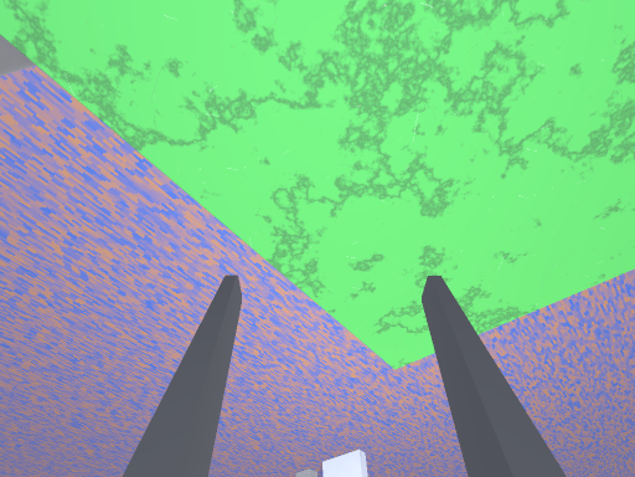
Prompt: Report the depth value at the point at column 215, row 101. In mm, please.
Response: 261 mm

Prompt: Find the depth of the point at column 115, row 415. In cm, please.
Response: 185.0 cm

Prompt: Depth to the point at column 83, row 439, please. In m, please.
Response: 2.014 m

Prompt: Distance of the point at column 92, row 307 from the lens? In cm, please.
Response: 133.6 cm

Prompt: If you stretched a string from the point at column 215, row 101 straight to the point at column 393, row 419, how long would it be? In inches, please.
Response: 81.0 in

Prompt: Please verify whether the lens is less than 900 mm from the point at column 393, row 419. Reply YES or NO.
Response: NO

